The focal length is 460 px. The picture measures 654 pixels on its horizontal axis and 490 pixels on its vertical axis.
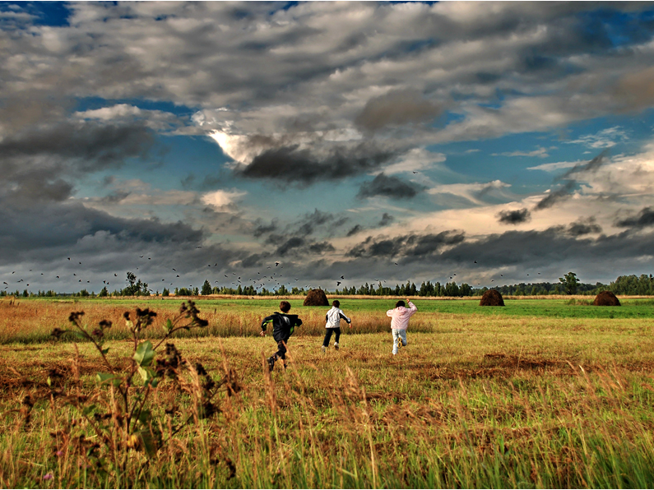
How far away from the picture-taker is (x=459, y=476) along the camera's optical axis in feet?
15.6

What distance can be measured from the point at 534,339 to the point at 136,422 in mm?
22180

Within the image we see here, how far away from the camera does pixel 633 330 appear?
94.5ft

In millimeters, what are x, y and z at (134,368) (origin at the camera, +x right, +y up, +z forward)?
(-1719, -1109, 4042)

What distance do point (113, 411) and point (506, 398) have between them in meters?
7.34

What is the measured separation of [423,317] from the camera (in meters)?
38.3

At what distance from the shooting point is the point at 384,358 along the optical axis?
50.6 feet

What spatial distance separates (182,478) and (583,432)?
16.3ft

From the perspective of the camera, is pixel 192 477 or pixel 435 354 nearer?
pixel 192 477

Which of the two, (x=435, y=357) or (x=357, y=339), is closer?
(x=435, y=357)

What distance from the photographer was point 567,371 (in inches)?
521

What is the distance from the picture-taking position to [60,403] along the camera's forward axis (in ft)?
27.4

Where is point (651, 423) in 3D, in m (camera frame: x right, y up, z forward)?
(4.63, -2.56, 6.56)

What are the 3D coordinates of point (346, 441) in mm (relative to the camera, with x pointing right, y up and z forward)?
(211, -2124, 4899)

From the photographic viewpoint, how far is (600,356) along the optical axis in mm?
16807

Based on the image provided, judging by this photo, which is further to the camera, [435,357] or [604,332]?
[604,332]

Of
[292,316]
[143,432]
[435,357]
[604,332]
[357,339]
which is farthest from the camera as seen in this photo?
[604,332]

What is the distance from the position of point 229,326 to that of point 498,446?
2091 cm

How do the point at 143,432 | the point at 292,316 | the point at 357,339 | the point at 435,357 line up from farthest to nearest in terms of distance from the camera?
1. the point at 357,339
2. the point at 435,357
3. the point at 292,316
4. the point at 143,432

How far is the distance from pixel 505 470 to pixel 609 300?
2991 inches

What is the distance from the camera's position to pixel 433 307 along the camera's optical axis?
65.2 metres

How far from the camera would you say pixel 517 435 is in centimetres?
617

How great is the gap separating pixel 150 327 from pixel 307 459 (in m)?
20.1
